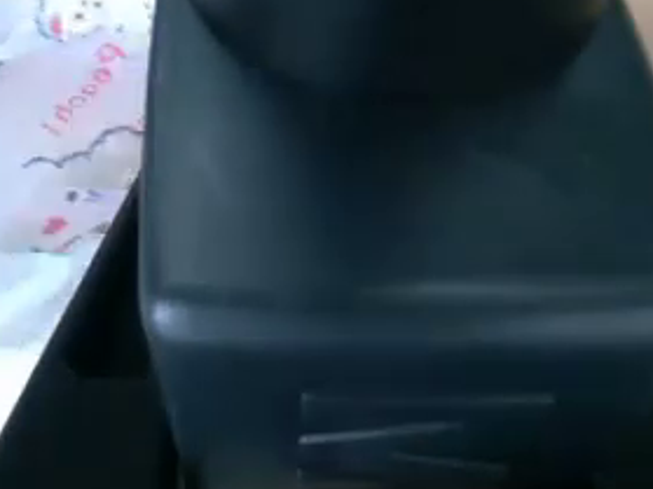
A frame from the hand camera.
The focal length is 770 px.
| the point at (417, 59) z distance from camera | 6.2 cm. |
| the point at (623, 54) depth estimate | 7.0 cm. |
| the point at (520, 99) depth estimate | 6.6 cm. |
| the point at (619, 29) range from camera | 7.1 cm. |
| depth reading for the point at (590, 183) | 6.3 cm. |
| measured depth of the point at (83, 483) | 7.3 cm. |
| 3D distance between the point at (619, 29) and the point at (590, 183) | 1.8 cm. |
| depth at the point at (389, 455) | 7.3 cm. |
